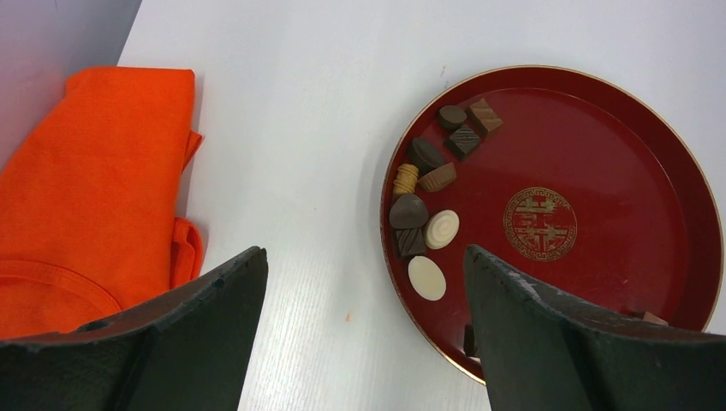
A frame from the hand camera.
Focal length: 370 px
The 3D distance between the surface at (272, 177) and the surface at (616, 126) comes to 13.6 inches.
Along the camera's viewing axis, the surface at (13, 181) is 12.3 inches out.
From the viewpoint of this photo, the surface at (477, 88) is 14.3 inches away.
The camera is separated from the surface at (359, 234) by 13.4 inches.
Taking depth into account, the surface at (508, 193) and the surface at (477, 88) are 4.2 inches apart.
